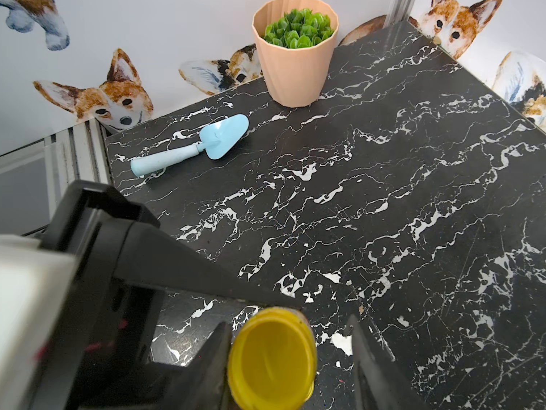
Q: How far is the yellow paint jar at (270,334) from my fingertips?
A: 1.2 centimeters
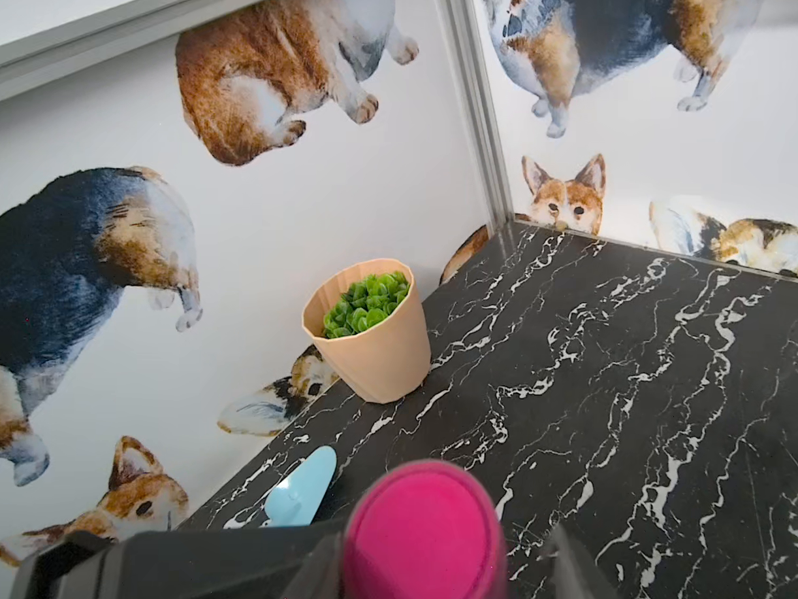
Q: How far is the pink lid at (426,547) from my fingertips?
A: 1.5 centimeters
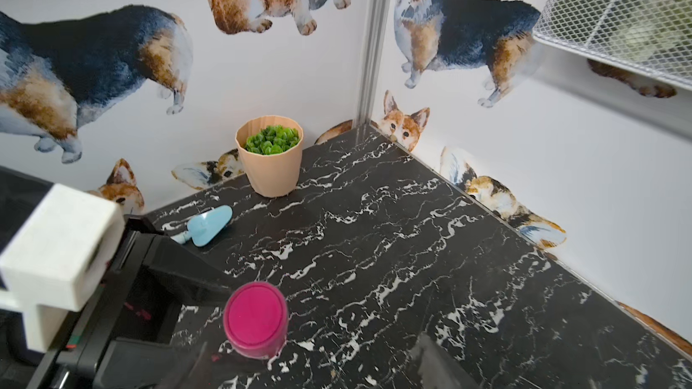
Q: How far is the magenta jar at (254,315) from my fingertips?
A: 6.4 centimeters
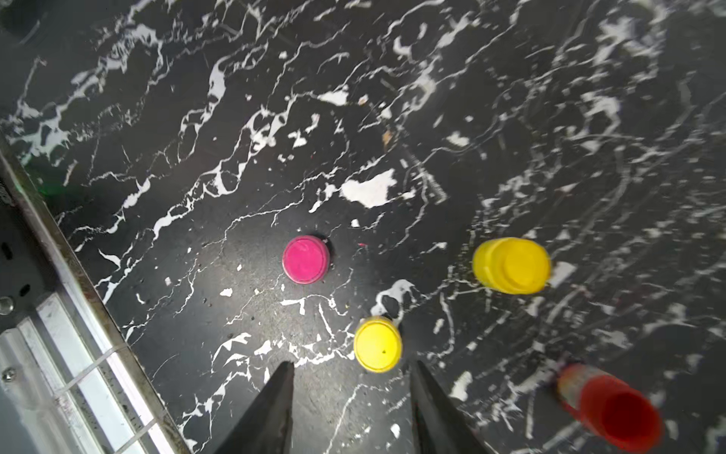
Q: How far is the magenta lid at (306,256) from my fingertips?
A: 9.7 centimeters
